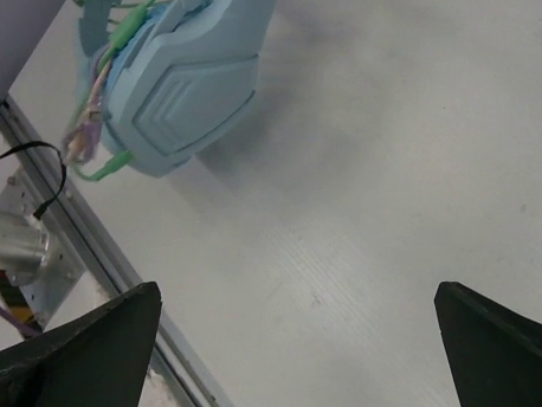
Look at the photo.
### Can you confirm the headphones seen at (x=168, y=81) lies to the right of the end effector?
No

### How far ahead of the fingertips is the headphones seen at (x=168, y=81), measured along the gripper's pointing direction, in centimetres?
16.7 centimetres

